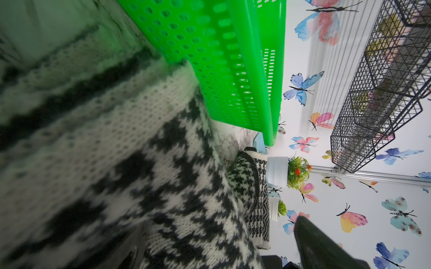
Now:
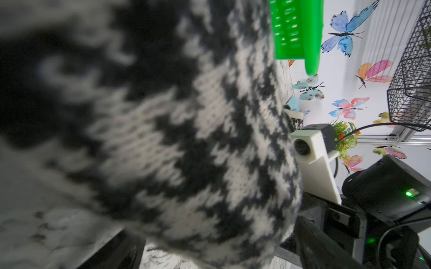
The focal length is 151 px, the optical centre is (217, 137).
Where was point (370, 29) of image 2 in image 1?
[318, 90]
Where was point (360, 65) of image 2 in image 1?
[312, 113]
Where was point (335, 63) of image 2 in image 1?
[294, 108]
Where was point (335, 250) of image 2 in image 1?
on the gripper
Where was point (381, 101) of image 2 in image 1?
[327, 142]
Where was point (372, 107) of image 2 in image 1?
[321, 145]
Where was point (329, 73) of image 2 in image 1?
[289, 115]
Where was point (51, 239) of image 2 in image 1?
out of view
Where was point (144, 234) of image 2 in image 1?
moved
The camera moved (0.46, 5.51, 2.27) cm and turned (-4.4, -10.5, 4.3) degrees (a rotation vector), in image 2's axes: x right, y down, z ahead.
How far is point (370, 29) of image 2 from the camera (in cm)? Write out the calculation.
Match in image 1: (318, 90)
Lens distortion: small, but non-square pixels can throw off triangulation
Depth by eye ≈ 39.4 cm
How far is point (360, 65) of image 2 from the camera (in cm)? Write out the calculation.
Match in image 1: (312, 113)
Lens distortion: small, but non-square pixels can throw off triangulation
Depth by eye ≈ 47.7 cm
